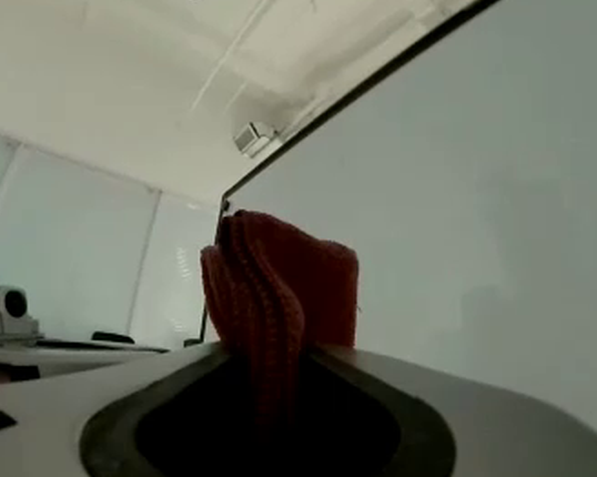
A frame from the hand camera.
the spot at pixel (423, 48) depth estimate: 0.8 ft
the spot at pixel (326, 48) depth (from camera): 7.3 ft
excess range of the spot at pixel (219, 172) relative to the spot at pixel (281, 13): 2.1 ft
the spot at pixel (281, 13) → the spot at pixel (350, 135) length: 7.8 ft
